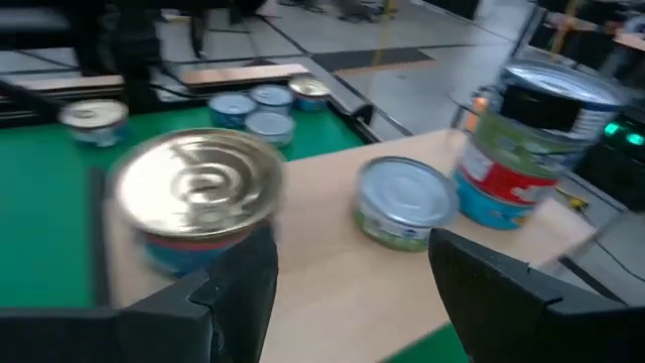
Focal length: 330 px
After a 0.3 meters push forward along its pointing axis, is the end effector still shy of the single blue-silver tin at pixel 404,202? (yes/no) no
How far must I push the gripper forward so the fingertips line up with the gold-topped tin at pixel 202,197? approximately 0.055 meters
How far sideways must you move the gripper to be aligned with the single blue-silver tin at pixel 404,202? right by 0.050 meters
Does reaching the gold-topped tin at pixel 202,197 mean moving the hand left or right? left
